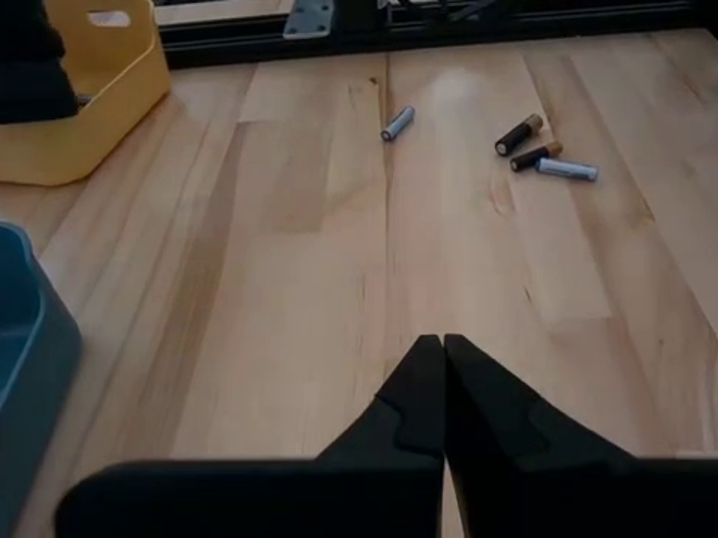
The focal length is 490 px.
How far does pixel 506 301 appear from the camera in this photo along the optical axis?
28.8 centimetres

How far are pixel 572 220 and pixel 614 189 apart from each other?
4.8 cm

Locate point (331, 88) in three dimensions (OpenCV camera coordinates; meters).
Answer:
(-0.026, -0.175, 0.476)

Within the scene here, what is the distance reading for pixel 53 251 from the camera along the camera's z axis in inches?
14.54

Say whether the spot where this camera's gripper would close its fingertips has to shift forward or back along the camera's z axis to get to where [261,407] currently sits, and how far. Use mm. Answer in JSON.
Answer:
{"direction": "forward", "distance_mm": 156}

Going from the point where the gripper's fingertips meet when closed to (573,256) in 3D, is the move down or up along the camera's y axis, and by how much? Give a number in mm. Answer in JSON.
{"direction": "up", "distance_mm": 28}

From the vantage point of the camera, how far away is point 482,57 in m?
0.483

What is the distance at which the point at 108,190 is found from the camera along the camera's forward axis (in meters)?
0.411

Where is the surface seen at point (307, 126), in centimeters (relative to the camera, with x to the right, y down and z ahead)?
(-4.5, -12.7, 43.7)

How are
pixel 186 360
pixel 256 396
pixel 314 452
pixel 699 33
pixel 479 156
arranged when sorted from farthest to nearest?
pixel 699 33 → pixel 479 156 → pixel 186 360 → pixel 256 396 → pixel 314 452

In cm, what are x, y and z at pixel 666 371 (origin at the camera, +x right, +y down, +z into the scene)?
(16.4, 5.5, 24.5)

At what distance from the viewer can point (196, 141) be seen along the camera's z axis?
1.455ft

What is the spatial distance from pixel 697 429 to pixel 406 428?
0.233 metres

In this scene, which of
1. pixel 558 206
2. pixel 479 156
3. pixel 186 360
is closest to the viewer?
pixel 186 360

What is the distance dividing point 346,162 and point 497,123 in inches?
5.27

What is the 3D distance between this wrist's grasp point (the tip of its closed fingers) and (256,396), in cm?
18.4

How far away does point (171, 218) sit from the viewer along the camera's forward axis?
0.377 metres

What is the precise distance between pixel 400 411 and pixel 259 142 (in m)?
0.395

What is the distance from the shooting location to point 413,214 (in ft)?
1.137

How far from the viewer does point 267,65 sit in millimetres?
524

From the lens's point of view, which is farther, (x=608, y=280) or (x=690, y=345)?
(x=608, y=280)

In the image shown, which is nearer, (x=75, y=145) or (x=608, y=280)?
(x=608, y=280)

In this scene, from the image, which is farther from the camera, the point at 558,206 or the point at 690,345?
the point at 558,206

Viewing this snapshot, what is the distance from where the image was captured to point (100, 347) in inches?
12.05

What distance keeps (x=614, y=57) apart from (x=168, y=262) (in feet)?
1.464

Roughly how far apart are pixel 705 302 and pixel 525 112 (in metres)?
0.220

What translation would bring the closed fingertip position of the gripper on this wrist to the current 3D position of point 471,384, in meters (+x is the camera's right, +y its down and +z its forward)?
(0.000, -0.001, -0.031)
